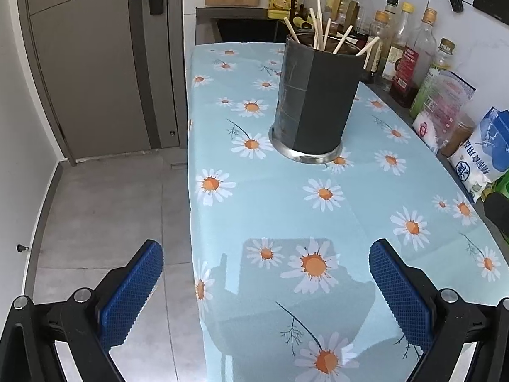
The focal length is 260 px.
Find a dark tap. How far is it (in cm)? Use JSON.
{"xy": [292, 9], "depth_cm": 98.5}
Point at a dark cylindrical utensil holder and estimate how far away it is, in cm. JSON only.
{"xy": [317, 82], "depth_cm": 29.1}
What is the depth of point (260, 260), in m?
0.26
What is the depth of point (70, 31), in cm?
87.0
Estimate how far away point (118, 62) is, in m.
1.10
